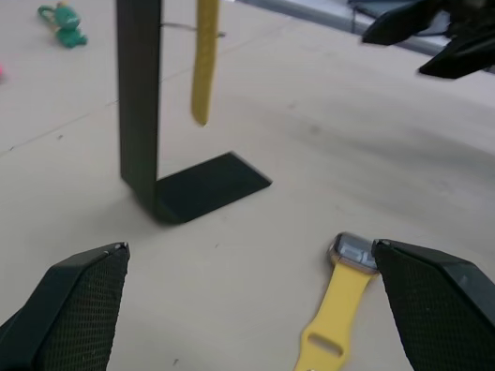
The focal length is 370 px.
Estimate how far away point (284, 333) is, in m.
0.224
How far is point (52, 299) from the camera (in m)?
0.065
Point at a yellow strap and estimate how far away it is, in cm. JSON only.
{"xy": [330, 328], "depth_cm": 22.2}
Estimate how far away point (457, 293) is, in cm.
6.7
